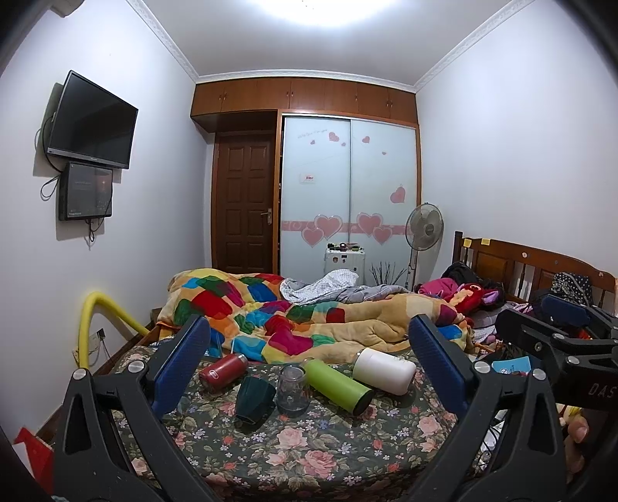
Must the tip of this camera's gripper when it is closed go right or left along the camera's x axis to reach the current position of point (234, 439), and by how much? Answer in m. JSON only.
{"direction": "left", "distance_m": 0.138}

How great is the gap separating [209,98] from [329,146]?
4.747 feet

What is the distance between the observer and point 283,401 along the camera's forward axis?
1.336 ft

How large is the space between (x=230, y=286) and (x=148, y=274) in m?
1.046

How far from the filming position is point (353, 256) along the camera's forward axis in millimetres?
2061

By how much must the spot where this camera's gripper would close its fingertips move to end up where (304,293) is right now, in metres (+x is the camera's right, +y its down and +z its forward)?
(-0.028, 0.203, 1.130)

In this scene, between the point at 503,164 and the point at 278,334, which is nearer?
the point at 278,334

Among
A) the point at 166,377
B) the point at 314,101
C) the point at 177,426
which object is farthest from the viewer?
the point at 314,101

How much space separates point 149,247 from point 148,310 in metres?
0.508

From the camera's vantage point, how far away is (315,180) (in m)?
2.300

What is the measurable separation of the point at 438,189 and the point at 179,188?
255.6cm

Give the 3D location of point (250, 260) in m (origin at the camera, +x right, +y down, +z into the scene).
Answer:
(-0.752, 0.144, 2.973)

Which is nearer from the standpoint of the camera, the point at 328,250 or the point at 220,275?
the point at 220,275

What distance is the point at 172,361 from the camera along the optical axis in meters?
0.074

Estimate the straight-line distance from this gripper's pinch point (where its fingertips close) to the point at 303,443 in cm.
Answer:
36.7

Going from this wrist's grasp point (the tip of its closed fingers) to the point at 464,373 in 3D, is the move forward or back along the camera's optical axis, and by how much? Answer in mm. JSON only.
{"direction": "back", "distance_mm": 68}

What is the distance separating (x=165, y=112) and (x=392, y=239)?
2553 mm

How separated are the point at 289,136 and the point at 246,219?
3.911 feet

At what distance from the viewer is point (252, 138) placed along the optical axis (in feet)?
9.059

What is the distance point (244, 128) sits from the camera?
263.9 cm

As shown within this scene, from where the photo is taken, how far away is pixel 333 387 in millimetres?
419

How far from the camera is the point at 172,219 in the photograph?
2018 millimetres

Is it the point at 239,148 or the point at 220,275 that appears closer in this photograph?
the point at 220,275

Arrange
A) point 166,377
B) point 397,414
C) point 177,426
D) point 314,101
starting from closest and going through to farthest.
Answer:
1. point 166,377
2. point 177,426
3. point 397,414
4. point 314,101

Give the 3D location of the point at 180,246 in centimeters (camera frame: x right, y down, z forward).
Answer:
(-134.8, -1.9, 223.1)

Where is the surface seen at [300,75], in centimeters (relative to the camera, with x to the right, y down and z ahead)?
(-10.1, -185.2, 204.7)

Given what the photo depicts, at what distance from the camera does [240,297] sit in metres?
1.086
